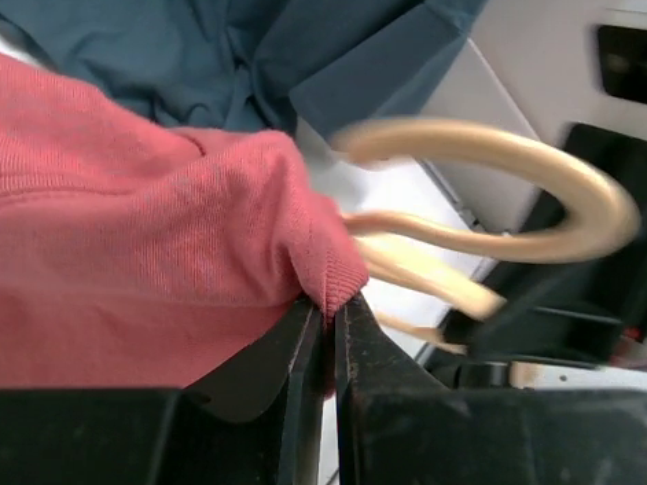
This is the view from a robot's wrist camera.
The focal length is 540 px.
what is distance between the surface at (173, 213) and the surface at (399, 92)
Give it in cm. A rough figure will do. ~42 cm
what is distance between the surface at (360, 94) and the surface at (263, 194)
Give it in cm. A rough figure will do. ~43 cm
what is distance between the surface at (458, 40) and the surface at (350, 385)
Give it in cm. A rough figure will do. ~46 cm
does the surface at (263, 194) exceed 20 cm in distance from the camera no
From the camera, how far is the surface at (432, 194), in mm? ~792 mm
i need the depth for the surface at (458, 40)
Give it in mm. ~471 mm
